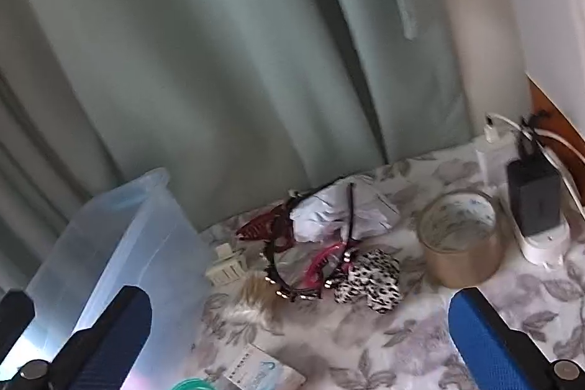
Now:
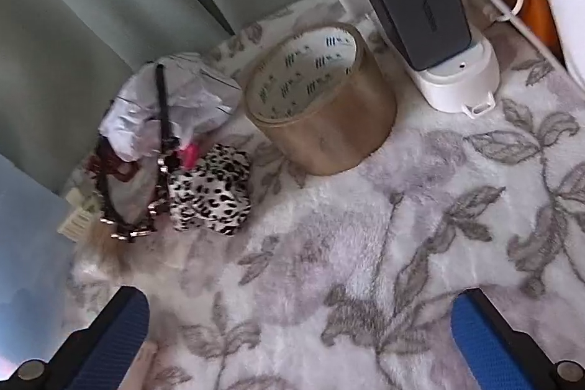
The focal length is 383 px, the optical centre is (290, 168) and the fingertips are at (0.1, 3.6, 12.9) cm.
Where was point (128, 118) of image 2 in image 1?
[322, 215]
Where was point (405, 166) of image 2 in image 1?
[504, 292]
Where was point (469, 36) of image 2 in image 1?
[558, 220]
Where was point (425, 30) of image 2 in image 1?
[535, 214]
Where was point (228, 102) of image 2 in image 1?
[390, 222]
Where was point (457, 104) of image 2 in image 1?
[541, 259]
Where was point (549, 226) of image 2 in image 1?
[578, 338]
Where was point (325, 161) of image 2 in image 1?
[456, 280]
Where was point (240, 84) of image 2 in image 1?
[400, 211]
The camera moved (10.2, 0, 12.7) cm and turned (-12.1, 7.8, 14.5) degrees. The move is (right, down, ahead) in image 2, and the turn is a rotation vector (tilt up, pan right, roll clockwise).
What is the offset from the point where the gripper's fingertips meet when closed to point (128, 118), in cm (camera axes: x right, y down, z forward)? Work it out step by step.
Match in image 1: (322, 215)
Lens distortion: too large to triangulate
Estimated depth ≈ 26.4 cm
Right of the camera ≈ -12.0 cm
Down from the camera ≈ -3.7 cm
From the fingertips = (right, down, depth) − fingertips = (-12.0, -3.7, 26.4) − (0.1, 3.6, 12.9) = (-12.1, -7.3, 13.5) cm
Would the fingertips close on that exact spot? no
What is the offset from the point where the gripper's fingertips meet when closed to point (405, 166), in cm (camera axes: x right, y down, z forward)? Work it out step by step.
Match in image 1: (504, 292)
Lens distortion: too large to triangulate
Estimated depth ≈ 21.0 cm
Right of the camera ≈ 6.5 cm
Down from the camera ≈ -0.1 cm
From the fingertips = (right, down, depth) − fingertips = (6.5, -0.1, 21.0) − (0.1, 3.6, 12.9) = (6.4, -3.7, 8.1) cm
Would the fingertips close on that exact spot? no
